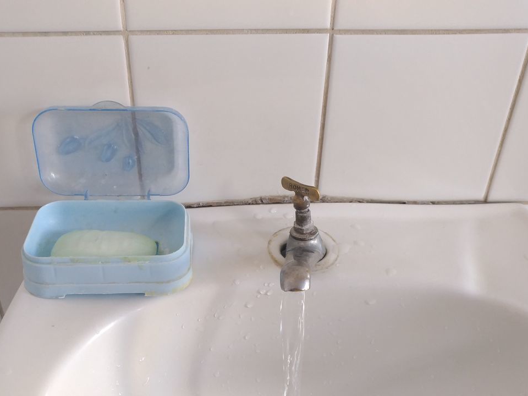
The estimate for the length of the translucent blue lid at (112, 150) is 11.0 cm.
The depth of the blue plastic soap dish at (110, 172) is 48.5 cm.
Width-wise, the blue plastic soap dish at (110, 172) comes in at 10.0 cm.
